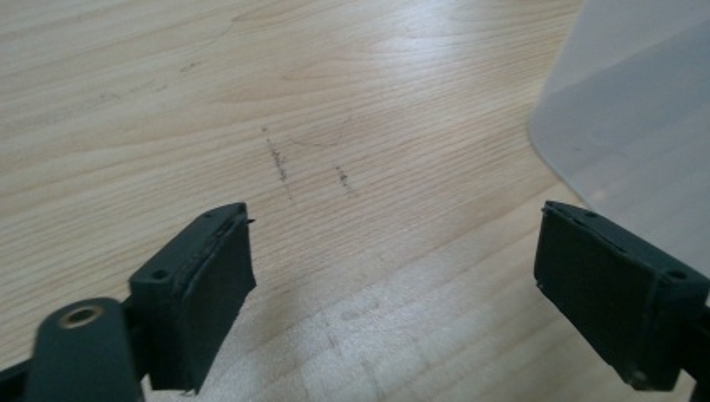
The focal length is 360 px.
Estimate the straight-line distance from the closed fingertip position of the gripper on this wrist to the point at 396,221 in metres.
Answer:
0.021

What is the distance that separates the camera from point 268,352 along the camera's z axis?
11.1 cm

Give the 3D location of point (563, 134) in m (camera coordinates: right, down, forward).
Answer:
(0.086, -0.027, 0.149)

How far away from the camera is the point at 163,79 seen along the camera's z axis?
0.557ft

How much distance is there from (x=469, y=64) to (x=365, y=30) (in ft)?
0.181

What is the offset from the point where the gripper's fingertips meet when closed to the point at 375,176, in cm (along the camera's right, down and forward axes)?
(-0.2, -1.1, 3.0)

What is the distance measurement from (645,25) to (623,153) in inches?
3.47

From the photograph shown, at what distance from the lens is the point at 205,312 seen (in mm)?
71

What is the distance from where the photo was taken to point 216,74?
17.1 centimetres

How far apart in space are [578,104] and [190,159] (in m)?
0.166

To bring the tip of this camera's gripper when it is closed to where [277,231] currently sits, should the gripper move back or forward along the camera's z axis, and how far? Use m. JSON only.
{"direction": "forward", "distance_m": 0.019}

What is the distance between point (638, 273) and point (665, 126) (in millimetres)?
123

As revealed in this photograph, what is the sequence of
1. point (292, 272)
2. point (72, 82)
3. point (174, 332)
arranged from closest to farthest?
point (174, 332), point (292, 272), point (72, 82)

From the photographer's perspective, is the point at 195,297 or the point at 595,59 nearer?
the point at 195,297

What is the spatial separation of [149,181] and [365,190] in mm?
85

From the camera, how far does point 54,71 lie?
17.4 cm

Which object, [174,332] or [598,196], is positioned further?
[598,196]

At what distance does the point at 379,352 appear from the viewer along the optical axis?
0.110 m

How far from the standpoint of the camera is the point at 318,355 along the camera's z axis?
11.0cm

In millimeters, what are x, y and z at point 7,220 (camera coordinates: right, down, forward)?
(-129, 7, 134)

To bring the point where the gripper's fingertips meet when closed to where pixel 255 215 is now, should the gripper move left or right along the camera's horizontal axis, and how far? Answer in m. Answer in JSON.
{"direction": "left", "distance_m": 0.047}

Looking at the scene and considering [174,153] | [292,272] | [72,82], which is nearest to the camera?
[292,272]

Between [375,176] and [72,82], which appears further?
[72,82]

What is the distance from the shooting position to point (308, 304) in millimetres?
118

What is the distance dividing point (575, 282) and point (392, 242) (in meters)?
0.059

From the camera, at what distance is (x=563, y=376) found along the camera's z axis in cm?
10.5

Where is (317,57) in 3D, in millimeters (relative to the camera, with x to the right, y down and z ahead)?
(-18, -69, 175)
